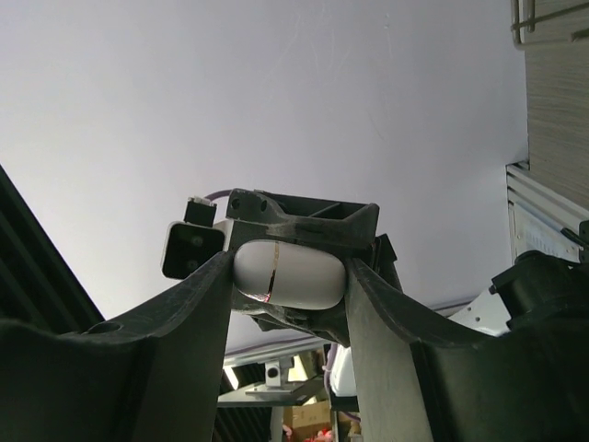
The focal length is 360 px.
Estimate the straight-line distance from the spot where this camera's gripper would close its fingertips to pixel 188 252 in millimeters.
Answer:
138

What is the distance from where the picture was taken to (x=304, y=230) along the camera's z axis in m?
0.147

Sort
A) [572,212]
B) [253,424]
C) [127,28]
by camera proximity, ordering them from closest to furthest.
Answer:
[572,212], [127,28], [253,424]

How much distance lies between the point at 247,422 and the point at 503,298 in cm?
372.7

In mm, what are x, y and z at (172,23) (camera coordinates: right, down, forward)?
(-199, -318, 576)

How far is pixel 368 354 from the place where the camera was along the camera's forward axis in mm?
93

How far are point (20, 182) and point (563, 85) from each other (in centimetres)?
91.9

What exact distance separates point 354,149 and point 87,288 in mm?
660

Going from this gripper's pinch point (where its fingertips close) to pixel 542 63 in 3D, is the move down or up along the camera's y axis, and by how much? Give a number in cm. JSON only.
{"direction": "up", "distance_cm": 22.9}

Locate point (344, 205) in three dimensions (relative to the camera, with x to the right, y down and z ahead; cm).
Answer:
(2.8, -0.9, 20.8)

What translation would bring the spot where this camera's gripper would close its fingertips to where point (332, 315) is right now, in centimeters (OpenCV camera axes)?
(1.8, 2.2, 0.4)

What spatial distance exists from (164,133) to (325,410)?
12.143 feet

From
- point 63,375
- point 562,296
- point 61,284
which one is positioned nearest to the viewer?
point 63,375

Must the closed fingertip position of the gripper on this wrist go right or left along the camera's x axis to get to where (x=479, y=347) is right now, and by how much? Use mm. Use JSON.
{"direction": "right", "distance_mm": 25}

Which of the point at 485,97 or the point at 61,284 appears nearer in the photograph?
the point at 485,97

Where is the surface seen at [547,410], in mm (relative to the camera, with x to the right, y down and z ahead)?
(24, 18, 33)

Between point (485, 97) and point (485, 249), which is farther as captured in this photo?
point (485, 249)

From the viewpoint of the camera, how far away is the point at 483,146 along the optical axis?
2.128 feet

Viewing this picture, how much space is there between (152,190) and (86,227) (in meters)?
0.174

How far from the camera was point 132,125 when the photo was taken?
0.647 meters

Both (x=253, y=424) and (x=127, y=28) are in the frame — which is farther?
(x=253, y=424)

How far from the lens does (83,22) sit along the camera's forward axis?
1.895ft

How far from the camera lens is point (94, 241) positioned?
753mm

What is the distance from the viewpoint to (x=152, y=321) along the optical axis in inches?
2.99

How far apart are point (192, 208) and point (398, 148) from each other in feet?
1.564

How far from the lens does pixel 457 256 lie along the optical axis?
74.6 cm

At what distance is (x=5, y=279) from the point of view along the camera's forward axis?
1701 mm
